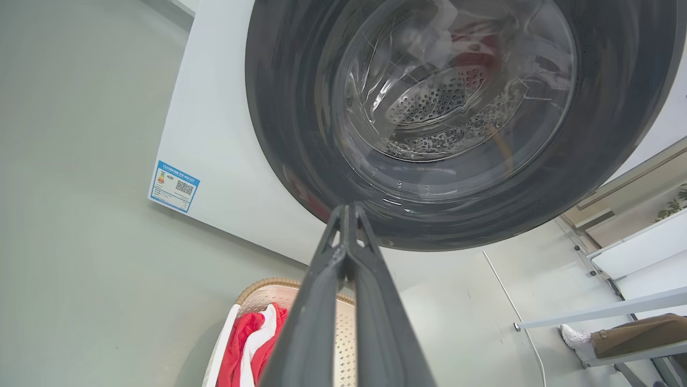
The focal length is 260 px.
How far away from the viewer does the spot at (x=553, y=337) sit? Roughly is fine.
~55 inches
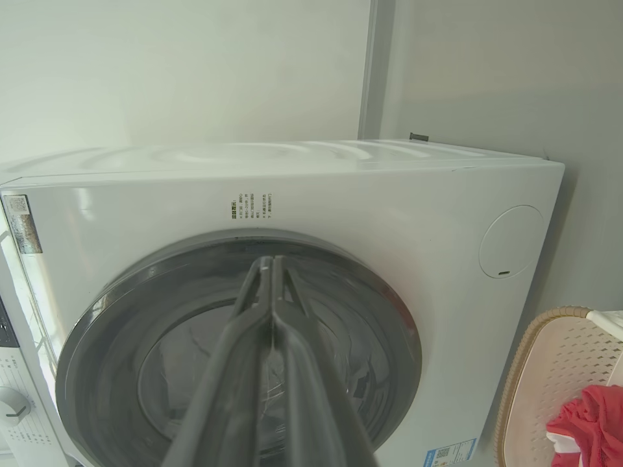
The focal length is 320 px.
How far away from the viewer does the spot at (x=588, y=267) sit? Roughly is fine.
~19 inches
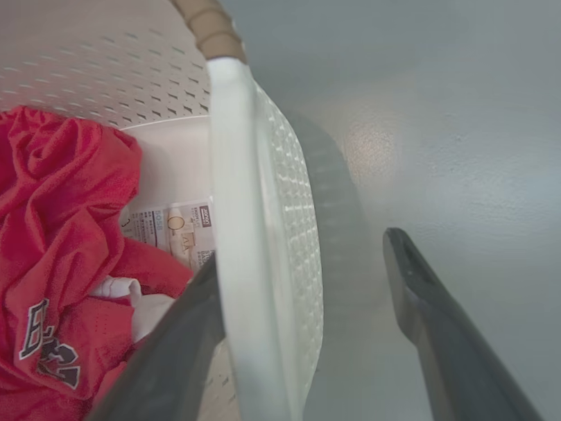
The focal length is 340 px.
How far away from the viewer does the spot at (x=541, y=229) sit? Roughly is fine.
~8 inches
